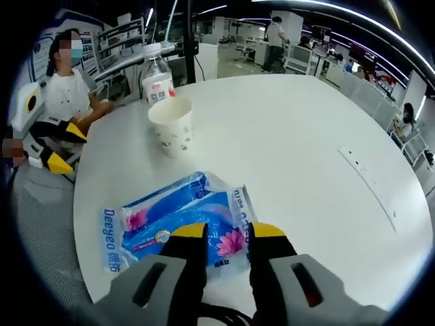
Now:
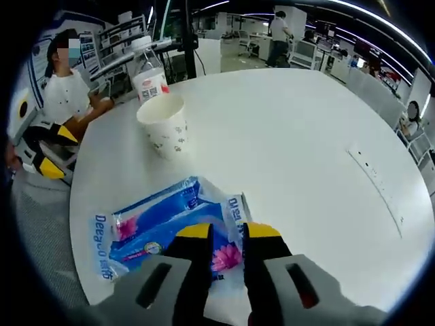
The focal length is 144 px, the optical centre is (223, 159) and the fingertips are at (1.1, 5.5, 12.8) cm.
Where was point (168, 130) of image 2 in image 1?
[177, 130]
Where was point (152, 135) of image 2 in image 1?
[162, 134]
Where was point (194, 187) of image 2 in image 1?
[201, 181]
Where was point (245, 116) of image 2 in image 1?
[245, 120]
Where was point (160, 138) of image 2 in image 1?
[169, 137]
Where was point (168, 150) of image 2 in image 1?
[176, 148]
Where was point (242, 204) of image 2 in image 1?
[244, 195]
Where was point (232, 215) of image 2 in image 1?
[236, 203]
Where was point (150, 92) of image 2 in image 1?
[158, 95]
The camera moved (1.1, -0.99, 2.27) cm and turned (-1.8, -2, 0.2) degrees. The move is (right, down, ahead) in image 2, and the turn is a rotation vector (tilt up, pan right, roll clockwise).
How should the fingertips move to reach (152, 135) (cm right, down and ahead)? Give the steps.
Same point in image 1: (162, 134)
Lens distortion: too large to triangulate
Depth ≈ 16.2 cm
Right of the camera ≈ -8.9 cm
Down from the camera ≈ -2.9 cm
From the fingertips = (right, down, depth) - fingertips = (-8.9, -2.9, 16.2) - (1.1, 5.5, 12.8) = (-10.0, -8.4, 3.4) cm
Between the fingers? no
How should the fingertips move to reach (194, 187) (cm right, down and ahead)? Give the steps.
Same point in image 1: (201, 181)
Lens distortion: small
Without the rotation = (201, 181) rotated by (1.8, 2, -0.2) degrees = (206, 176)
Disparity in x = 206 - 194 = 12 px
Pixels from centre = 206 - 223 = -17 px
Depth = (focal length · move right - pixels from centre · move ahead) / disparity = (144 · 1.1 - (-17) · 2.27) / 12 = (158.4 - (-38.59)) / 12 = 196.99 / 12 = 16.4 cm
Right of the camera ≈ -3.4 cm
Down from the camera ≈ 3.4 cm
From the fingertips = (right, down, depth) - fingertips = (-3.4, 3.4, 16.4) - (1.1, 5.5, 12.8) = (-4.5, -2.1, 3.6) cm
Between the fingers? no
